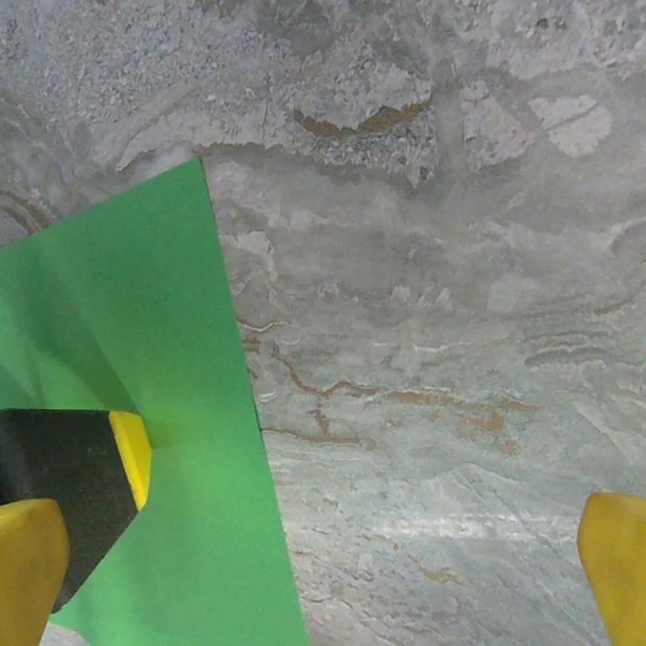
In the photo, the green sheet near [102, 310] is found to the left of the gripper.
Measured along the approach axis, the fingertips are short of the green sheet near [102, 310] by 12 centimetres.
